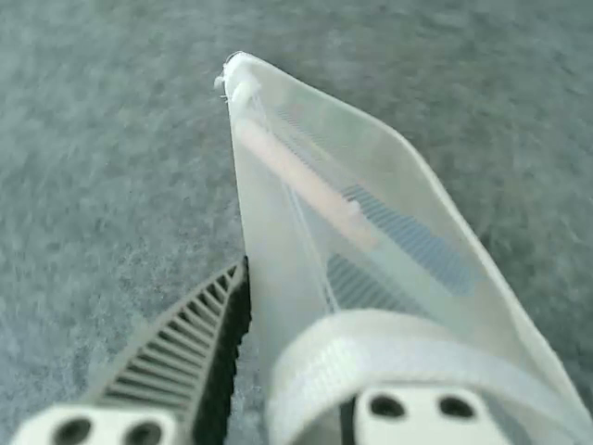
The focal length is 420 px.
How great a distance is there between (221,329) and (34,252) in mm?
226

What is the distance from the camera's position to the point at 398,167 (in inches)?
10.20

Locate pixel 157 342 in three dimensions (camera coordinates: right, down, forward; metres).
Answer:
(-0.029, 0.025, 0.088)

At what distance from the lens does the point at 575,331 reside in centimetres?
25.3

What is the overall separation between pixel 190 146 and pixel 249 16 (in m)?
0.094

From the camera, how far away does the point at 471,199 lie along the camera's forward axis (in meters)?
0.259

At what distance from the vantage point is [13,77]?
0.281 m

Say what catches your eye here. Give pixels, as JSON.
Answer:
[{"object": "pouch", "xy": [372, 233]}, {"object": "pinkish pen", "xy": [306, 181]}]

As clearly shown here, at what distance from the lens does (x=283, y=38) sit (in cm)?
27.2

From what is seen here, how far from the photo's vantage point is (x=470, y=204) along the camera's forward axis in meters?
0.258

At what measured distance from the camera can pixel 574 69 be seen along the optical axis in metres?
0.265

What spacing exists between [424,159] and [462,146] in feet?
0.082

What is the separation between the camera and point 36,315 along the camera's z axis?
0.264 meters

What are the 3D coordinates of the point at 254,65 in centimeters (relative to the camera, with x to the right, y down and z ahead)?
(-2.8, -10.2, 26.9)

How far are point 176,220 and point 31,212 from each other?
0.307 feet
